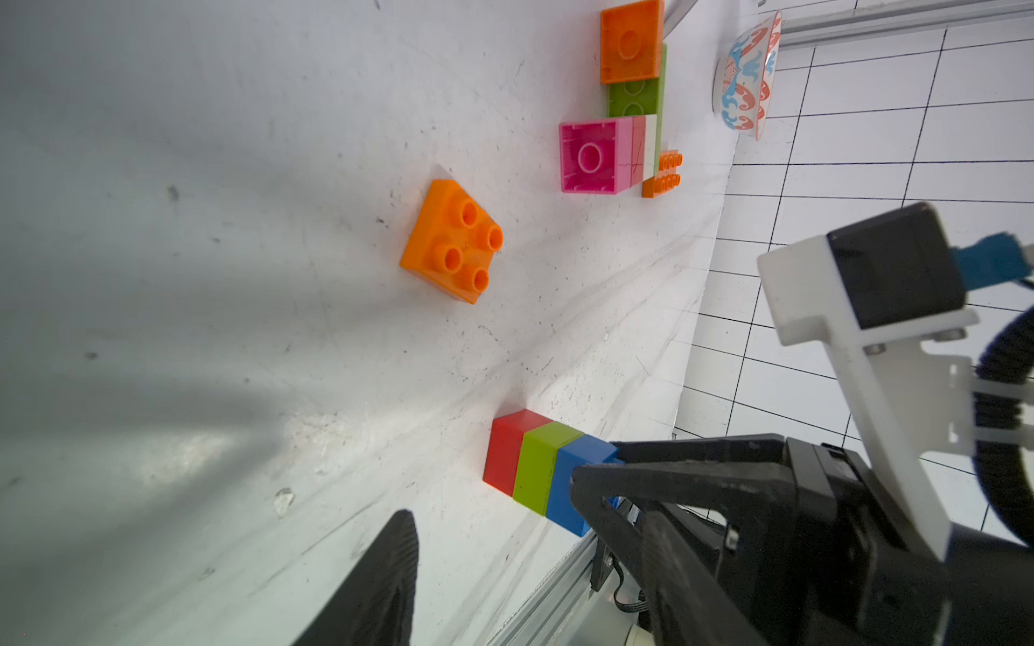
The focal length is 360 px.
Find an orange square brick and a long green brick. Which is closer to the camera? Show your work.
Orange square brick: at (454, 245), depth ≈ 11.8 cm
Long green brick: at (543, 440), depth ≈ 16.9 cm
Comparison: 11.8 < 16.9
Closer to the camera: orange square brick
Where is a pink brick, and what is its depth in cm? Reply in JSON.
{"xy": [598, 160], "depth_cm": 18.1}
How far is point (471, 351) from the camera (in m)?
0.15
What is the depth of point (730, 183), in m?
0.71
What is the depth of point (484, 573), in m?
0.20
